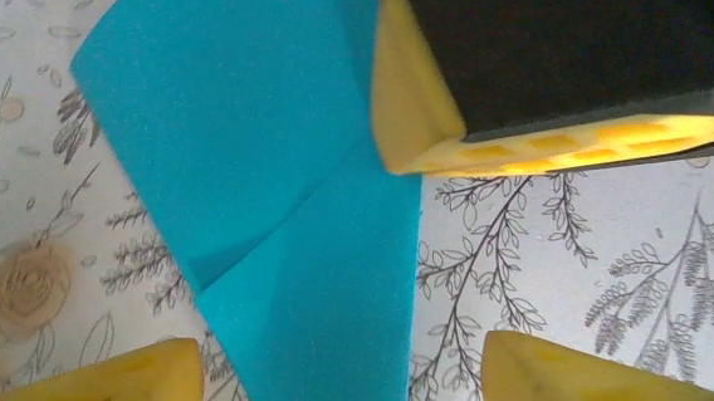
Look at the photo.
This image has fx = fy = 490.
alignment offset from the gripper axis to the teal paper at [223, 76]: left: 35 mm / up: 36 mm
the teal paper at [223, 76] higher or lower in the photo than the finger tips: higher
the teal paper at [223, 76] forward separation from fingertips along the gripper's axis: 75 mm
